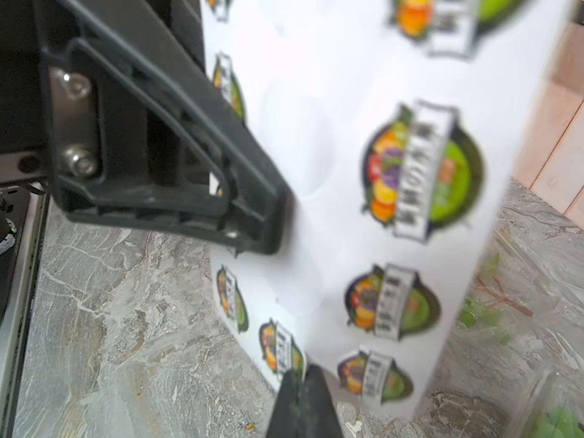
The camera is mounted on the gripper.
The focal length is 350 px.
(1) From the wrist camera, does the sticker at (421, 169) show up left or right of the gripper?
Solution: Hmm, right.
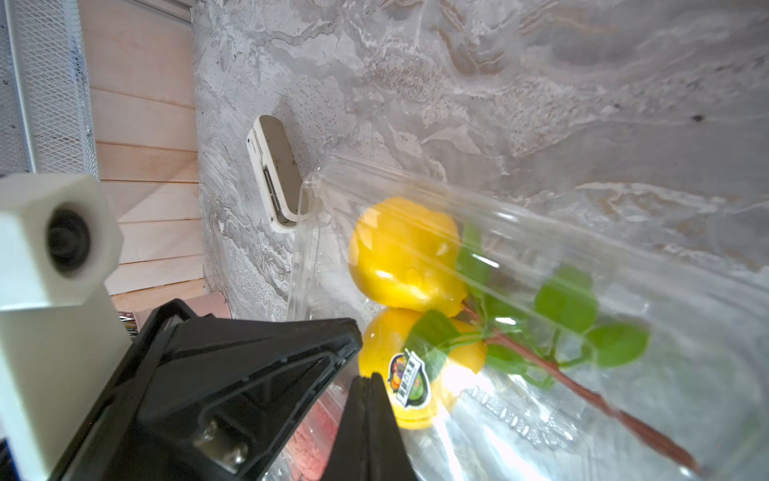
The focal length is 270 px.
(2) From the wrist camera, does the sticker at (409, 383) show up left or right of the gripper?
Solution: Hmm, right.
